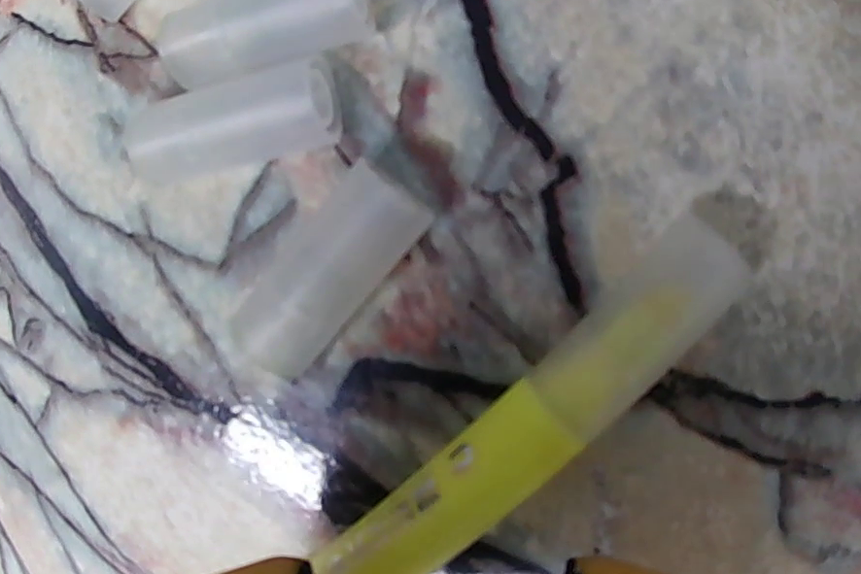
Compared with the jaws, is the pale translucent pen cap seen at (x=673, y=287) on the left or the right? Right, judging by the image.
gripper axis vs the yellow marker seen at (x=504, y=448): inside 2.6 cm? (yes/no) yes
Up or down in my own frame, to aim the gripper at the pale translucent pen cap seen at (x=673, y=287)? It's up in the gripper's frame.
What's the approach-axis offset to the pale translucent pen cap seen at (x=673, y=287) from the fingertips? 0.8 in more.
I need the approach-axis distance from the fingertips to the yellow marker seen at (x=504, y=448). Around 0.3 in to go.
